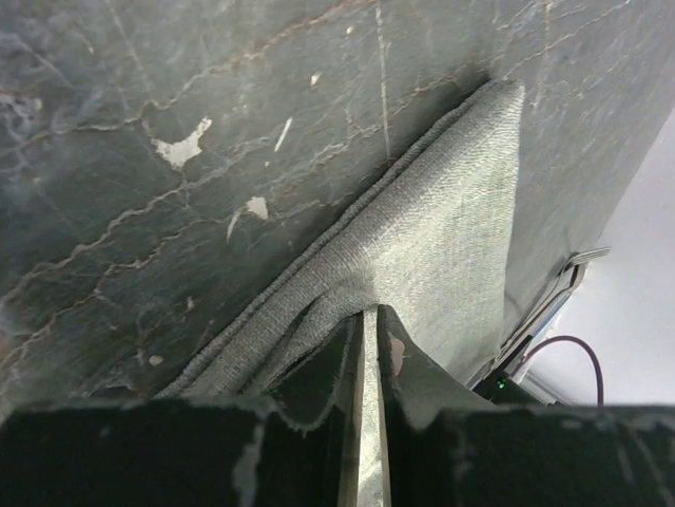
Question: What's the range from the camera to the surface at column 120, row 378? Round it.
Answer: 10 cm

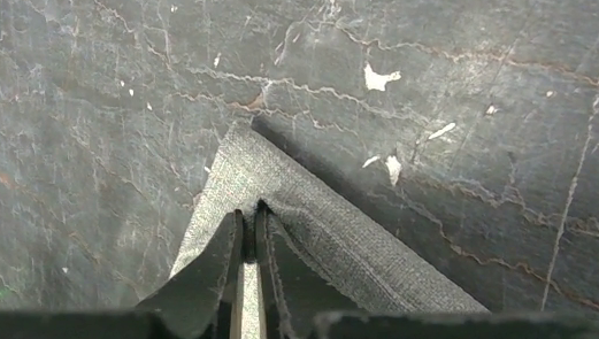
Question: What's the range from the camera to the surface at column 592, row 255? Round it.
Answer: 11 cm

